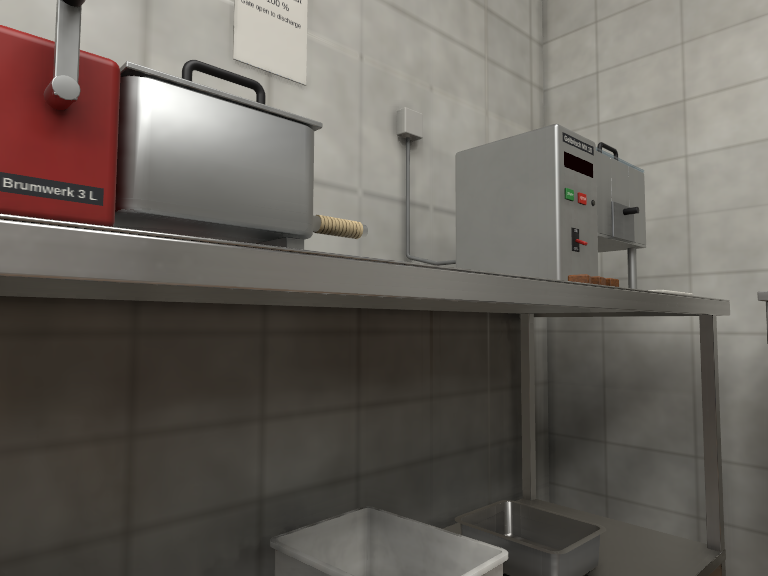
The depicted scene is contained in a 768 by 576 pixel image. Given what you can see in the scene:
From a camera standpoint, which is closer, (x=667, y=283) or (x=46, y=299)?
(x=46, y=299)

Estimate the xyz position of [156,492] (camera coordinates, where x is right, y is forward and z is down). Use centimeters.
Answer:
(-47.3, 113.7, 42.5)

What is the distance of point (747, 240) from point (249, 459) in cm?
161.8

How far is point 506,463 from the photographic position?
198.2 centimetres

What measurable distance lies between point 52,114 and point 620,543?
5.593 feet

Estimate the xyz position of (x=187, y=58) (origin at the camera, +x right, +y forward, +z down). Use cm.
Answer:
(-44.1, 122.7, -51.5)

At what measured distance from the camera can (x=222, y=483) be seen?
4.058ft

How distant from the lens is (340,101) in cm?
152.6

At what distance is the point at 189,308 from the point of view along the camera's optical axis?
1.203 m

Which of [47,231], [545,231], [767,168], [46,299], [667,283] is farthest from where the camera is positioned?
[667,283]

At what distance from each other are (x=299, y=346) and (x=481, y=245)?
52.6 cm

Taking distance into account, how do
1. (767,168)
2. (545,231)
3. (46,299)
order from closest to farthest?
(46,299) → (545,231) → (767,168)

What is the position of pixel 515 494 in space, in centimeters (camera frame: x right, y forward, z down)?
(48.3, 201.1, 75.9)

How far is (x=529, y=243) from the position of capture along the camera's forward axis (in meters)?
1.264

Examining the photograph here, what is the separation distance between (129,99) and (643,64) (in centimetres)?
194.8

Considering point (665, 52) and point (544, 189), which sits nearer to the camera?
point (544, 189)

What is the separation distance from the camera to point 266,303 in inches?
48.89

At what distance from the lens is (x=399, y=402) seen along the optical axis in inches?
64.10

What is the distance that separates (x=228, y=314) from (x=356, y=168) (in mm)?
569

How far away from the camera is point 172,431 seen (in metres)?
1.165

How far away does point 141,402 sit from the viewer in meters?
1.125

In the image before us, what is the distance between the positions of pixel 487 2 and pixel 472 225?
3.683 feet
